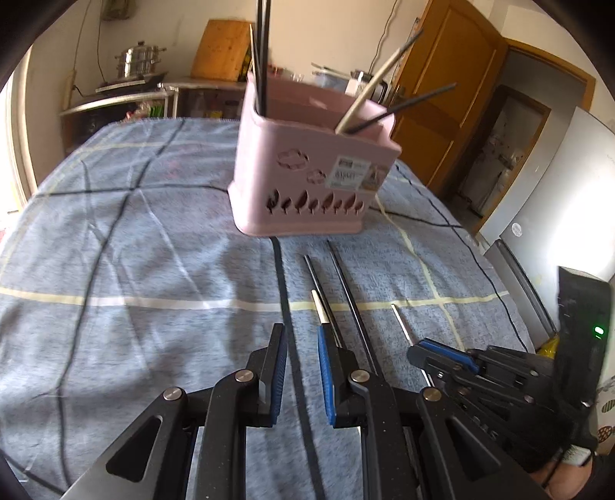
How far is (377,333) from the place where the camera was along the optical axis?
182 mm

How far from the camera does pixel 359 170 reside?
0.205 m

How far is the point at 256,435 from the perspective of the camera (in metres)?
0.110

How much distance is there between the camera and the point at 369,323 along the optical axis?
0.186m

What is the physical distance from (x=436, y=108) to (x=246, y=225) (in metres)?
1.620

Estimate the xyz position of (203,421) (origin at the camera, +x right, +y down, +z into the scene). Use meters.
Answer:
(-0.035, 0.053, 0.064)

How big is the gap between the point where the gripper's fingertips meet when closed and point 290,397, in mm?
46

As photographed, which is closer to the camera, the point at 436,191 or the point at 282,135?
the point at 282,135

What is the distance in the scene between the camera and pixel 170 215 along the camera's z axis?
0.657 ft

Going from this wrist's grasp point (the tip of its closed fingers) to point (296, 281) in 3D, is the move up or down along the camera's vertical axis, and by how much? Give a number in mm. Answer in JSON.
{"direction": "up", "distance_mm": 25}

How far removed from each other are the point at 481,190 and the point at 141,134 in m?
4.100

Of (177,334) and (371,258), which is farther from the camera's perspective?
(371,258)

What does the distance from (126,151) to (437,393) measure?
45.5cm

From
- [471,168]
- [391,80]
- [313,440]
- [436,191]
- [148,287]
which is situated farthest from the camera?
[471,168]

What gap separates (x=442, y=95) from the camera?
3.338 feet

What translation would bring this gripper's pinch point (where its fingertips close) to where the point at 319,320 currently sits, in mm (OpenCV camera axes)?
(12, 4, 45)

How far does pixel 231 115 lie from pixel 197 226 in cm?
138.2

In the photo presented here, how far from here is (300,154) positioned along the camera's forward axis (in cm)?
17.2

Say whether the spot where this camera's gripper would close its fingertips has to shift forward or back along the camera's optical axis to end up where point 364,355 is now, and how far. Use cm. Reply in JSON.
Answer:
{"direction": "forward", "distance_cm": 3.5}

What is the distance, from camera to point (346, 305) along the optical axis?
192 millimetres

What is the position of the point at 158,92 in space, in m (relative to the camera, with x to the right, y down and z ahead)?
(-0.668, -0.806, 0.693)

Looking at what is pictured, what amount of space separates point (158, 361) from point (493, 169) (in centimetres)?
413.5

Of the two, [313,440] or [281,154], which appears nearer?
[313,440]

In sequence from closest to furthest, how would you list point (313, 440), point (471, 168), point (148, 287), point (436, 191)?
1. point (313, 440)
2. point (148, 287)
3. point (436, 191)
4. point (471, 168)

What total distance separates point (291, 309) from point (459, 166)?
3.362m

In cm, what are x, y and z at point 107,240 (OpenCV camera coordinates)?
(-18.0, -2.7, 15.9)

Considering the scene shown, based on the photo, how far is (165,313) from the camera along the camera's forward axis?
141 mm
